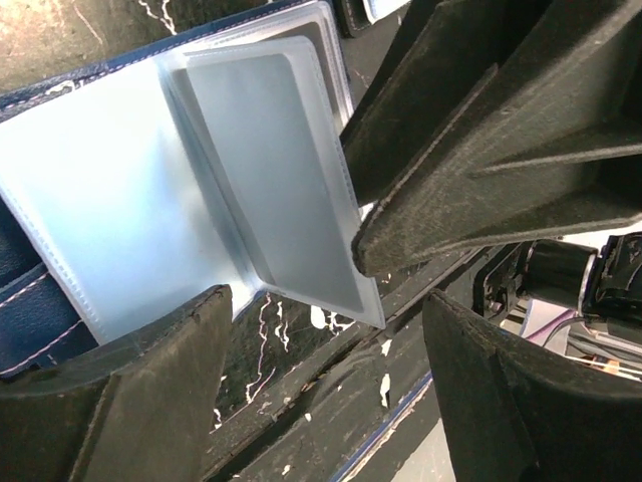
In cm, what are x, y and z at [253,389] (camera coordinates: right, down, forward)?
(-3.1, 6.9, 20.2)

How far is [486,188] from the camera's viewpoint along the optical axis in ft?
0.349

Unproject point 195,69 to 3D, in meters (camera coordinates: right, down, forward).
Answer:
(-0.036, -0.050, 0.127)

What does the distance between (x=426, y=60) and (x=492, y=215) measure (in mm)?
45

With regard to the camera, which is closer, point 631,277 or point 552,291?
point 631,277

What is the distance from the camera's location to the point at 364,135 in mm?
123

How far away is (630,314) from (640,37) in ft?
1.044

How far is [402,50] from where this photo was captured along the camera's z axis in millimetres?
118

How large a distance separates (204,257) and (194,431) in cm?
5.7

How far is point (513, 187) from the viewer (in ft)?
0.359

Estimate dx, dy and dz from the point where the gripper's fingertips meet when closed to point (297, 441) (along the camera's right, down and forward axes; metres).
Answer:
(-0.014, 0.092, 0.089)

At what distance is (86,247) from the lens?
0.120 m

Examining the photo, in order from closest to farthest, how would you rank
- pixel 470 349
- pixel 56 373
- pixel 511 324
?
pixel 56 373
pixel 470 349
pixel 511 324

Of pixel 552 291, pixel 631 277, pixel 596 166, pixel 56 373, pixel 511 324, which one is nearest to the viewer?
pixel 56 373

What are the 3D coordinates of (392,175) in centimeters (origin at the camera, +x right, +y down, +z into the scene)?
(2.2, -2.0, 13.5)

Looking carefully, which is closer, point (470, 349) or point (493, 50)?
point (470, 349)

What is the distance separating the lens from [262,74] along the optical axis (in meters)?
0.107

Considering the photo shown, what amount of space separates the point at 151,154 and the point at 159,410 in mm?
74

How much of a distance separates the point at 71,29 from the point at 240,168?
0.059 metres

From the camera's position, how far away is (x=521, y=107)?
89mm

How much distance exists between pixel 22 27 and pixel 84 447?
10.9cm

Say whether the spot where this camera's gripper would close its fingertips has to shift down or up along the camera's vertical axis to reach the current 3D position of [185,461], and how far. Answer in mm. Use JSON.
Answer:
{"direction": "down", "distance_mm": 34}

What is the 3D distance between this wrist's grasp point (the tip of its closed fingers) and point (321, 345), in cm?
9.3

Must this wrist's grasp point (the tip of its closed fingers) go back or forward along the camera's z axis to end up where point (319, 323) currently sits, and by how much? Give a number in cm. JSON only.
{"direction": "forward", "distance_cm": 7.8}

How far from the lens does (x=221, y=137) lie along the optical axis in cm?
13.3

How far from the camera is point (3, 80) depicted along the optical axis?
11.4cm

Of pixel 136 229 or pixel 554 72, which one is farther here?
pixel 136 229
